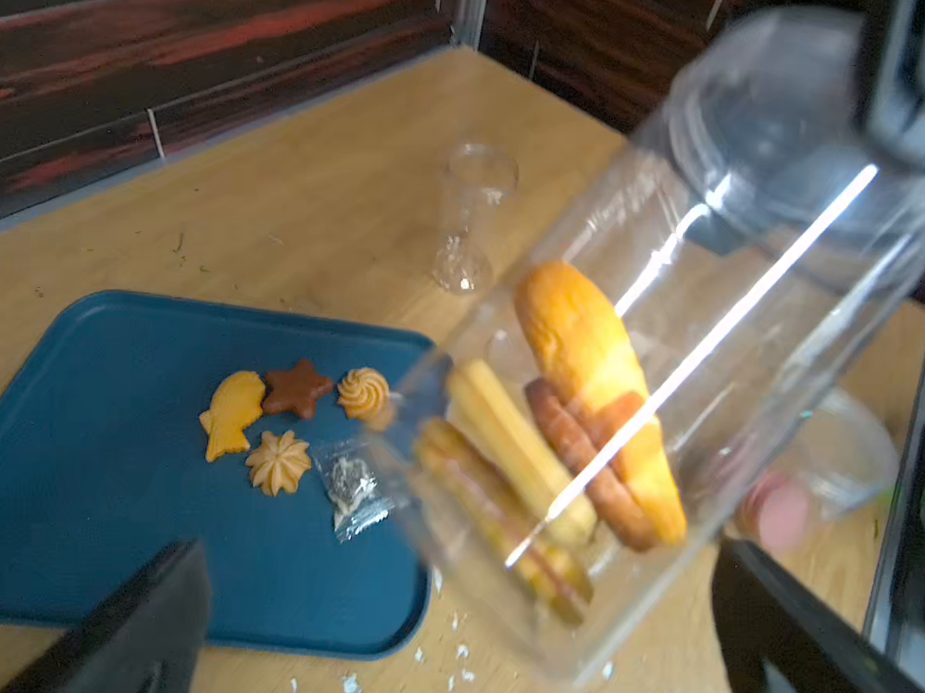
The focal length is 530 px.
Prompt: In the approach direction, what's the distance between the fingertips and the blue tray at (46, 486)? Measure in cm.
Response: 18.3 cm

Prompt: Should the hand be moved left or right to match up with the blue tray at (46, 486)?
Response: left

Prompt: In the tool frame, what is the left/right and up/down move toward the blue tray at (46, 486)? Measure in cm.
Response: 26.1 cm to the left; 18.2 cm down

